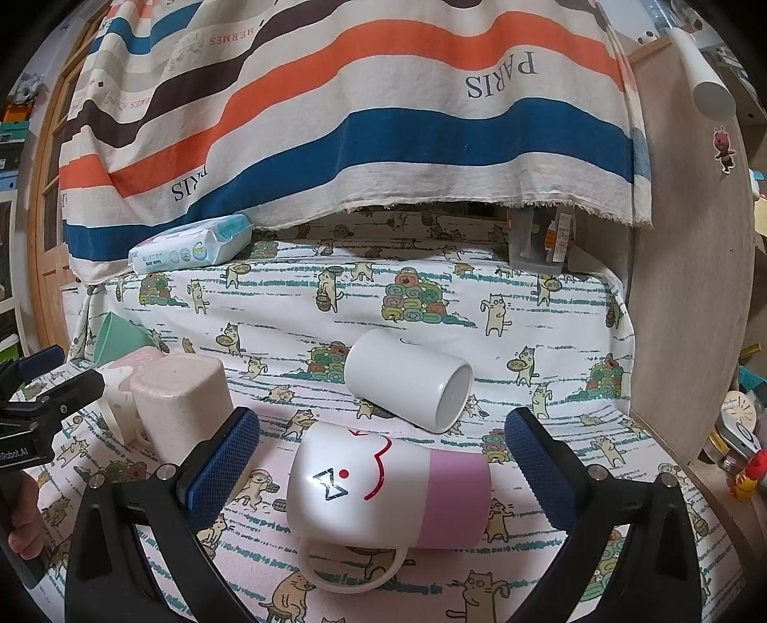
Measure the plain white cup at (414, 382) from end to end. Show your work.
Actual size ≈ 13.3 cm
Edge pixels: (347, 355), (465, 403)
Apparent size = √((465 - 347)² + (403 - 355)²) = 127 px
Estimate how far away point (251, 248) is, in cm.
44.0
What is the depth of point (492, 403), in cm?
35.1
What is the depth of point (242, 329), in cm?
36.9
